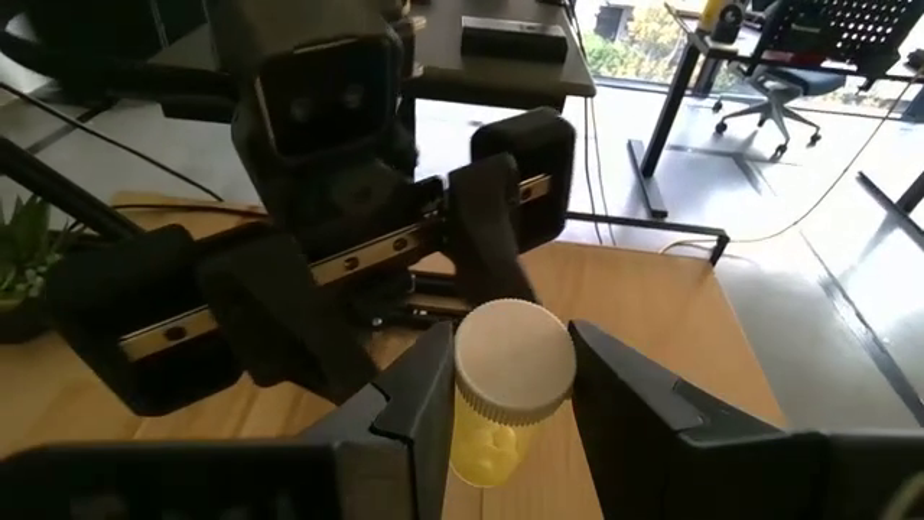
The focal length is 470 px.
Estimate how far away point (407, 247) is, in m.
0.16
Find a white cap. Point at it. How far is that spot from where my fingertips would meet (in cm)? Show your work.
Where the fingertips would meet: pixel (517, 340), depth ≈ 10.9 cm
White cap: pixel (514, 347), depth ≈ 9.6 cm
Ahead = object depth − fingertip depth = 9.6 − 10.9 = -1.3 cm
Right of the fingertips ≈ -0.2 cm
Down from the fingertips ≈ -0.1 cm
Total distance = √(ahead² + right² + down²) = √((-1.3)² + (-0.2)² + (-0.1)²) = 1.3 cm
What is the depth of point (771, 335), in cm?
174.3
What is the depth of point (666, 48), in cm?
325.8
